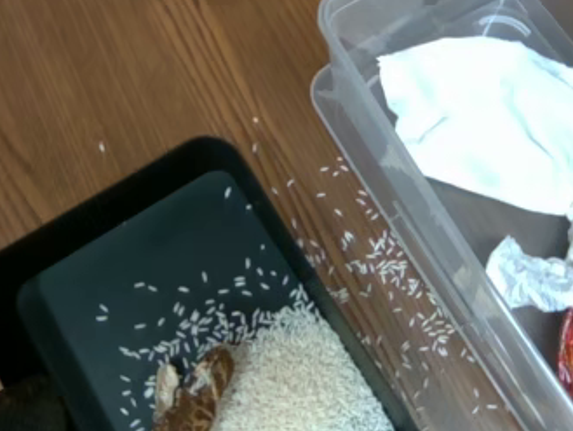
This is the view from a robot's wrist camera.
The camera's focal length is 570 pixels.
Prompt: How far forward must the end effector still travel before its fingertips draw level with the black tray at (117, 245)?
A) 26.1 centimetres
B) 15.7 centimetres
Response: A

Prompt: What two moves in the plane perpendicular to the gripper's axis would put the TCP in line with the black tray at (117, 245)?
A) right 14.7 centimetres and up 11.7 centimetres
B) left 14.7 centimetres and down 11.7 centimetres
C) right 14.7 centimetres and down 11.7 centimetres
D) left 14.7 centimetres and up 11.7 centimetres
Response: B

